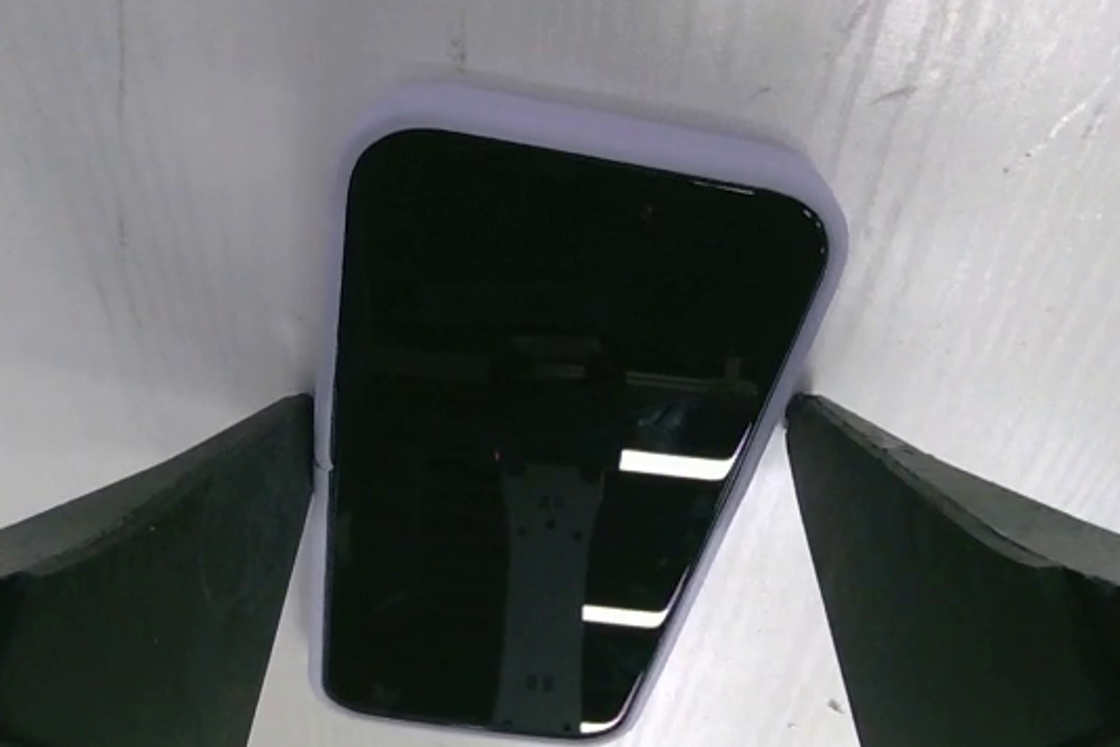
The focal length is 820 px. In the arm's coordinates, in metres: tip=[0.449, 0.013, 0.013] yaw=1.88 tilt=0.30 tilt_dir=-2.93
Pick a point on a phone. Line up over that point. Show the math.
Phone: at (557, 429)
Where the gripper would land: (551, 410)
Error right in the picture ≈ 0.002 m
Error up in the picture ≈ 0.005 m (measured in the arm's xy plane; from this camera angle, the point appears below the landing spot)
Picture right, in the arm's axes = (cos(yaw), sin(yaw)) = (cos(1.88), sin(1.88)) = (-0.304, 0.953)
Picture up, in the arm's axes = (-sin(yaw), cos(yaw)) = (-0.953, -0.304)
Move = error right · picture right + error up · picture up = 0.002 · (-0.304, 0.953) + 0.005 · (-0.953, -0.304) = (-0.005, 0.000) m
New position = tip + move = (0.449, 0.013) + (-0.005, 0.000) = (0.444, 0.013) m
Length of the move = √((-0.005)² + 0.000²) = 0.005 m
Lined up before the move (within 0.02 m)? 0.005 < 0.02, so yes
